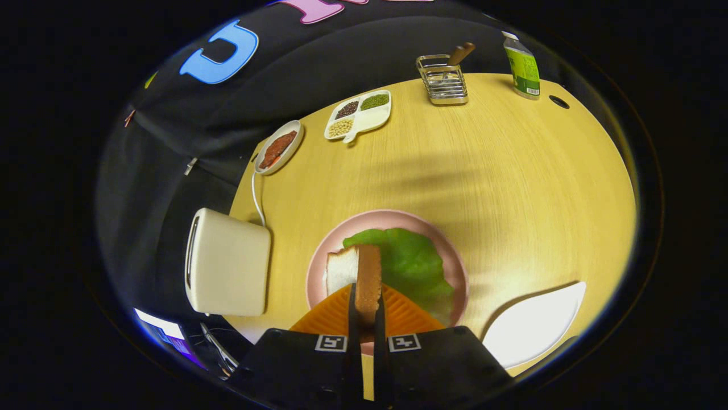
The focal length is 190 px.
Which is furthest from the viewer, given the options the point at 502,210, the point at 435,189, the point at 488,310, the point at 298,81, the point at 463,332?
the point at 298,81

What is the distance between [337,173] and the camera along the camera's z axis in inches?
13.03

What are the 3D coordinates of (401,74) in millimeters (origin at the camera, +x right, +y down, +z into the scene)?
(91, -448, 381)

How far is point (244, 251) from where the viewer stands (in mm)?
269

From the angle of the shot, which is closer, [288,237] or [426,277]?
[426,277]

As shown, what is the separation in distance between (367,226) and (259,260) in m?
0.223

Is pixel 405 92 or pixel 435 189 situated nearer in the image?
pixel 435 189

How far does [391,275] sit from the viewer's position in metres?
0.194

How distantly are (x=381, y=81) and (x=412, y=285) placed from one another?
571 mm

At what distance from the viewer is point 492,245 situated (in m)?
0.175

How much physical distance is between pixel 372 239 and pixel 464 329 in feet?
0.555

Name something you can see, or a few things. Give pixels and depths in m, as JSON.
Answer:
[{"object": "wooden worktop", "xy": [501, 171], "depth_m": 0.195}, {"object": "pink plate", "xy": [455, 267], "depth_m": 0.170}, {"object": "toaster", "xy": [227, 261], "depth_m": 0.233}]

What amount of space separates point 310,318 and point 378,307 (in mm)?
43

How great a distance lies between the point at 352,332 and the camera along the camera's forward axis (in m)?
0.076

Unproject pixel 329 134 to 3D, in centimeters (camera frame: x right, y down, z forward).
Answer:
(-8.8, -19.8, 37.2)

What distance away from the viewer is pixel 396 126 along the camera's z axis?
0.309m

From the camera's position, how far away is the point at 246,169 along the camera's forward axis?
61.3 centimetres

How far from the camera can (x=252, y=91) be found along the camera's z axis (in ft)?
1.311
